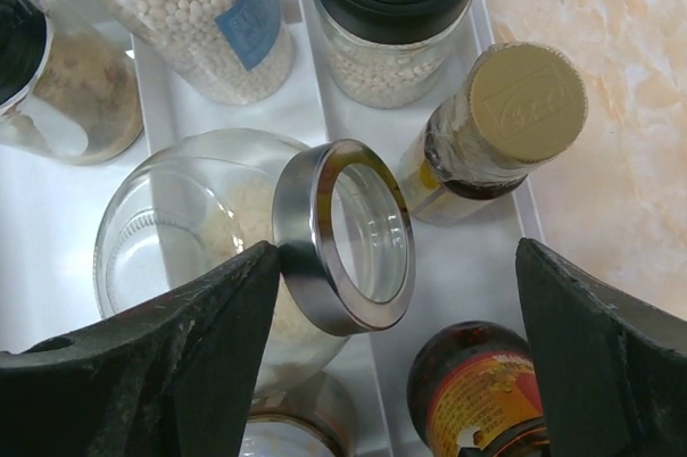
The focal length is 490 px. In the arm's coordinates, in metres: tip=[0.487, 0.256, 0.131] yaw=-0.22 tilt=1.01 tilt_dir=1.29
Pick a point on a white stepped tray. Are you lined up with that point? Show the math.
White stepped tray: at (16, 206)
Spot straight below the gripper: (388, 255)
Error right in the image ≈ -0.184 m
Error up in the image ≈ 0.024 m
Image right, in the arm's axes = (cos(yaw), sin(yaw)) = (cos(-0.22), sin(-0.22)) = (0.976, -0.218)
Image up, in the arm's axes = (-sin(yaw), cos(yaw)) = (0.218, 0.976)
Move = error right × image right + error up × image up = -0.184 × (0.976, -0.218) + 0.024 × (0.218, 0.976) = (-0.174, 0.064) m
Goal = tip + move = (0.487, 0.256) + (-0.174, 0.064) = (0.313, 0.320) m
Length of the move = √((-0.174)² + 0.064²) = 0.185 m
Lined up (within 0.02 m)? 0.185 ≥ 0.02, so no
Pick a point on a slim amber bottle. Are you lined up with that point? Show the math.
Slim amber bottle: at (485, 355)
Spot straight below the gripper: (388, 255)
Error right in the image ≈ 0.041 m
Error up in the image ≈ -0.040 m
Image right, in the arm's axes = (cos(yaw), sin(yaw)) = (cos(-0.22), sin(-0.22)) = (0.976, -0.218)
Image up, in the arm's axes = (-sin(yaw), cos(yaw)) = (0.218, 0.976)
Move = error right × image right + error up × image up = 0.041 × (0.976, -0.218) + (-0.040) × (0.218, 0.976) = (0.031, -0.048) m
Goal = tip + move = (0.487, 0.256) + (0.031, -0.048) = (0.518, 0.208) m
Length of the move = √(0.031² + (-0.048)²) = 0.057 m
Lined up (within 0.02 m)? 0.057 ≥ 0.02, so no
